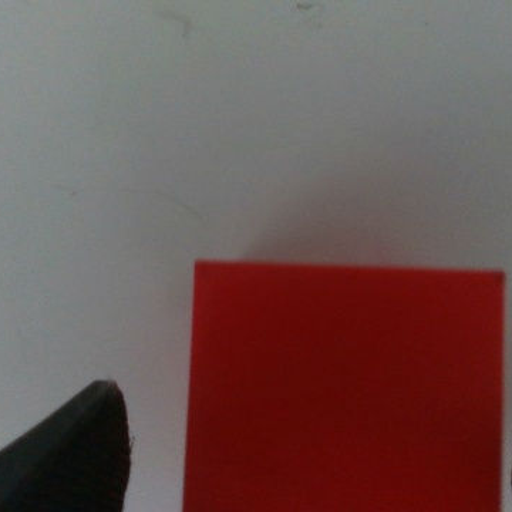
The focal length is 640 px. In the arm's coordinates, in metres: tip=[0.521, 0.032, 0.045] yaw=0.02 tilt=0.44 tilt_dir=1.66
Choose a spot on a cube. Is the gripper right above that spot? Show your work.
Cube: pixel (347, 384)
Spot straight below the gripper: (324, 426)
Offset right in the picture ≈ 0.004 m
Offset up in the picture ≈ 0.009 m
Picture right, in the arm's axes = (cos(yaw), sin(yaw)) = (cos(0.02), sin(0.02)) = (1.000, 0.020)
Picture up, in the arm's axes = (-sin(yaw), cos(yaw)) = (-0.020, 1.000)
Move = offset right · picture right + offset up · picture up = 0.004 · (1.000, 0.020) + 0.009 · (-0.020, 1.000) = (0.004, 0.009) m
Target = tip + move = (0.521, 0.032) + (0.004, 0.009) = (0.525, 0.041) m
Length of the move = √(0.004² + 0.009²) = 0.010 m
Lined up (within 0.02 m)? 0.010 < 0.02, so yes
